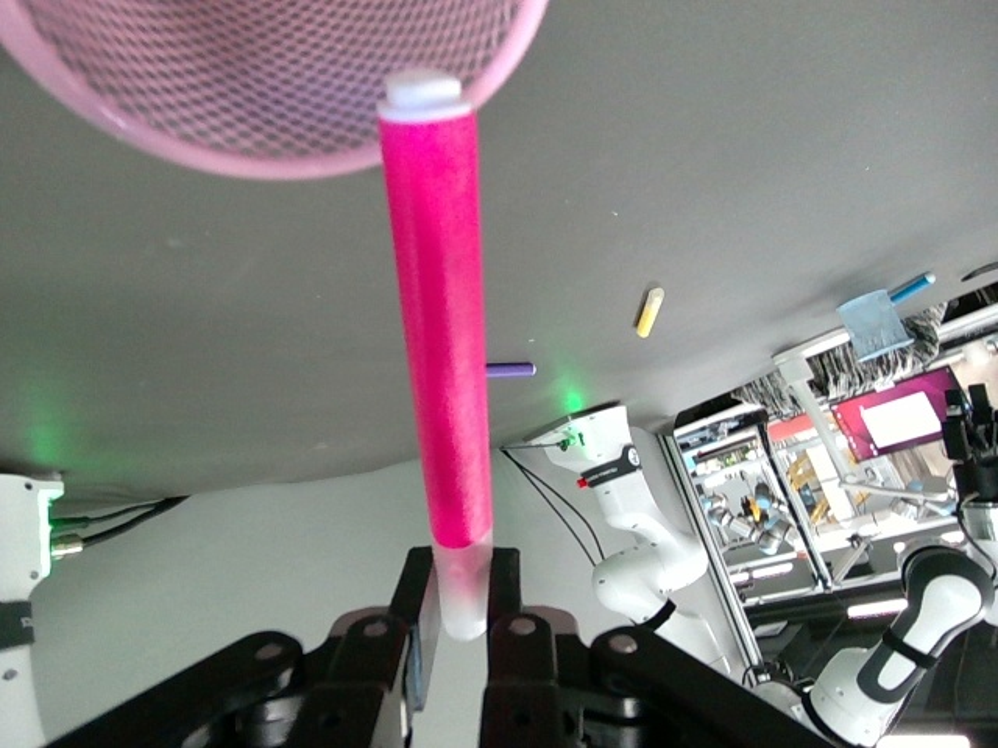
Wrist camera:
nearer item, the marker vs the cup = marker
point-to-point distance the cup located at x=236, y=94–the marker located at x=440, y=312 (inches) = 3
